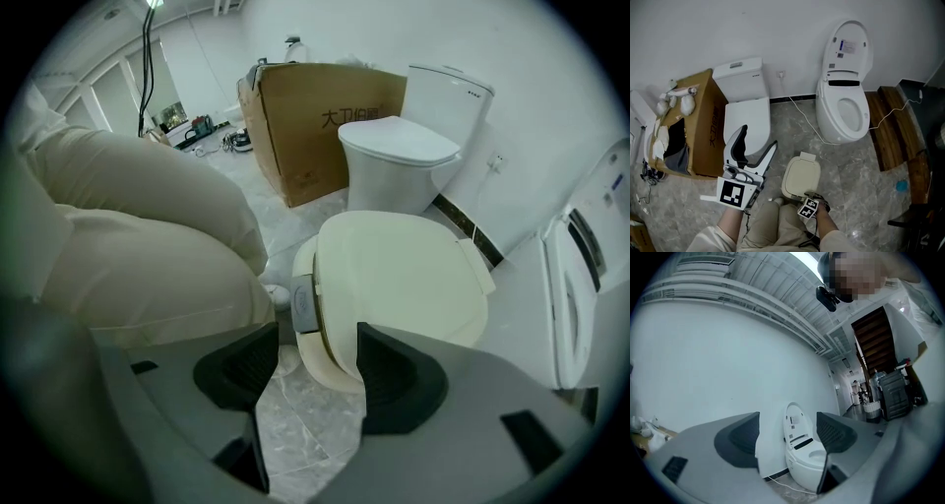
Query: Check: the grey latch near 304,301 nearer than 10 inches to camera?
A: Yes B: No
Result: A
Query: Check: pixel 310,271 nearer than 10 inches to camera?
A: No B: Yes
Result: B
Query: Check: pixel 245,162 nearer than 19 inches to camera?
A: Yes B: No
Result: B
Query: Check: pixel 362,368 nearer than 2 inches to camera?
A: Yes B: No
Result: B
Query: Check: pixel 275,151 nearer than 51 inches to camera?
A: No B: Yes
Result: B
